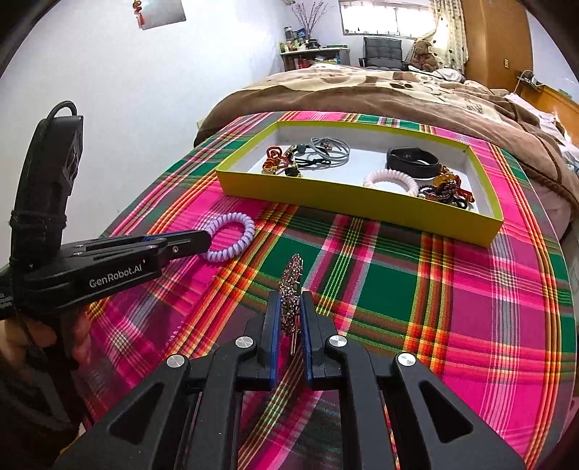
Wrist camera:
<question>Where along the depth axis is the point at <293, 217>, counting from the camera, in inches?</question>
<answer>around 7.9 in</answer>
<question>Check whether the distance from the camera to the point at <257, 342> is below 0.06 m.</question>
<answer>no</answer>
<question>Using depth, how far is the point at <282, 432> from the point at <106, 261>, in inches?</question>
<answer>around 5.0 in</answer>
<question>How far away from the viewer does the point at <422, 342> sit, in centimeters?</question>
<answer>around 11.0 cm</answer>
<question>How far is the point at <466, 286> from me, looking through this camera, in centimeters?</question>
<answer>around 12.4 cm</answer>
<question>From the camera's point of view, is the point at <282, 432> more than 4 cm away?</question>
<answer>yes</answer>
